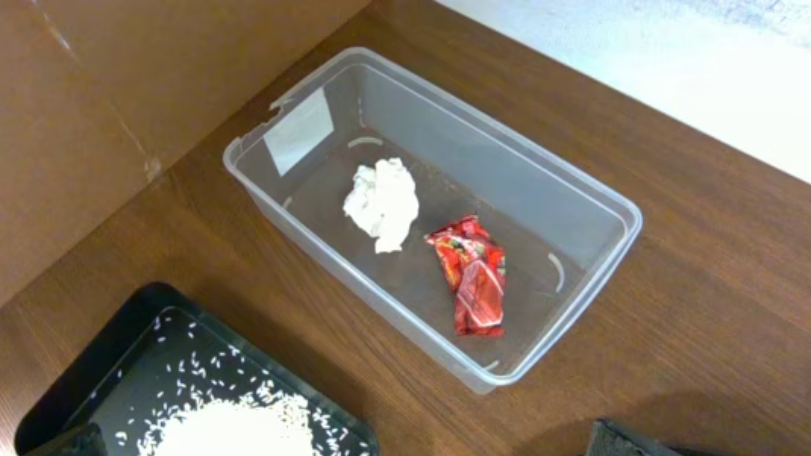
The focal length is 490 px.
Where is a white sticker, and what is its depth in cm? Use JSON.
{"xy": [305, 128], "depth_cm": 50.7}
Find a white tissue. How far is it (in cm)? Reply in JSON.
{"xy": [382, 199], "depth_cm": 48.4}
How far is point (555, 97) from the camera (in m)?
0.556
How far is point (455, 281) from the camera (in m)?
0.449
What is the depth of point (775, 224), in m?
0.459
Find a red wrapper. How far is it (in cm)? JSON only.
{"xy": [469, 252], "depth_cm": 44.2}
